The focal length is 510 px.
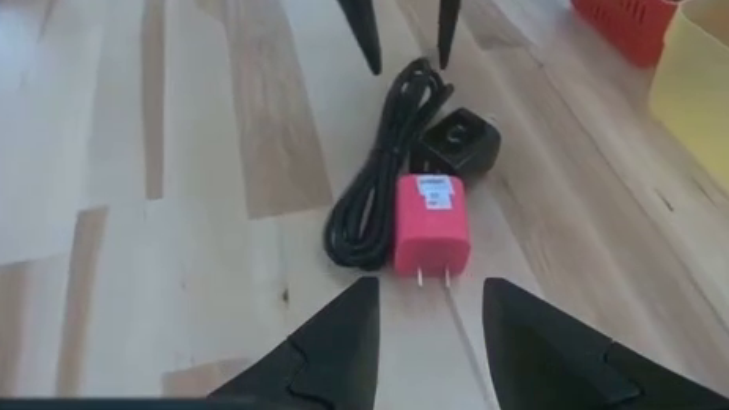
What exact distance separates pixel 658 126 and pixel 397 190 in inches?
7.51

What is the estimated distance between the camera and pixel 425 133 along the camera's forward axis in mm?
269

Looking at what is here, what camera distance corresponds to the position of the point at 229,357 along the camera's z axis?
0.740 feet

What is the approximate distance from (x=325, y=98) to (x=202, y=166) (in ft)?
0.296

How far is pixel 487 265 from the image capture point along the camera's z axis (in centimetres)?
25.5

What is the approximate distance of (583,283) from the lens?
24.8 centimetres

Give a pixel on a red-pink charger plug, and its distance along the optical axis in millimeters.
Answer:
(432, 224), 228 millimeters

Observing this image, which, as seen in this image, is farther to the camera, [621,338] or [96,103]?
[96,103]

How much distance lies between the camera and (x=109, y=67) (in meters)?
0.353

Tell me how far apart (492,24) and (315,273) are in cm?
25.2

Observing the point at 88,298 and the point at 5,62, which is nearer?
the point at 88,298

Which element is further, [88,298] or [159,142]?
[159,142]

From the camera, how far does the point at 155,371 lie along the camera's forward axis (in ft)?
0.728

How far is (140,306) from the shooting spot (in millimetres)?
241

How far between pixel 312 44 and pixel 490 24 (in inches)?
5.42

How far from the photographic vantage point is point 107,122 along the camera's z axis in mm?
318

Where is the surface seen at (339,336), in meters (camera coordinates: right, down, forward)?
(-0.004, 0.020, 0.076)

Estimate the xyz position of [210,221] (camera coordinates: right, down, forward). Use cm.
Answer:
(-8.1, 0.9, 27.2)
